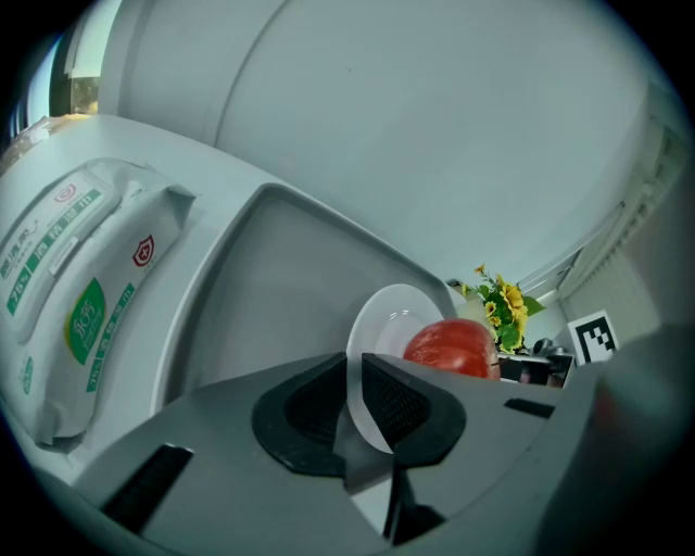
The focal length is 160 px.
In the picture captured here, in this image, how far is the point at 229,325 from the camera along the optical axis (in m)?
0.089

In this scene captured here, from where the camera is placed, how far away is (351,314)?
0.158m

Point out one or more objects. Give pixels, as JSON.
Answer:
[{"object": "plate", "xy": [383, 316]}, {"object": "apple", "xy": [455, 349]}]

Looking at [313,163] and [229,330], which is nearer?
[229,330]

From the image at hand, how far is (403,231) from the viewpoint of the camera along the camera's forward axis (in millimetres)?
496

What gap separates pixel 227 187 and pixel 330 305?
184 mm

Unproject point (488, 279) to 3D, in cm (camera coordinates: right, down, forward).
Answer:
(34.7, 0.6, 34.6)

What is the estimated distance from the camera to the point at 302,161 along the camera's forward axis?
0.295 meters

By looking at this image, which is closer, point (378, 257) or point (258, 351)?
point (258, 351)

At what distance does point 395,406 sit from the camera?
0.068 meters

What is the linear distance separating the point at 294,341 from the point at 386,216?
41.9 cm

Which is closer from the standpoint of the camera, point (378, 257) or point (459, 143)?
point (378, 257)

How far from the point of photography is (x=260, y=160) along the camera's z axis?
0.897 ft

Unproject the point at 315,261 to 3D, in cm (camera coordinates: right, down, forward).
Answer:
(-3.5, -1.6, 16.0)

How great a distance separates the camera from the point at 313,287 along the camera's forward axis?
0.145 meters

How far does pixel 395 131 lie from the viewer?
262 millimetres

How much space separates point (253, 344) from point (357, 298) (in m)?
0.109

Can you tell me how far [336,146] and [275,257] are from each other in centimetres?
29.1
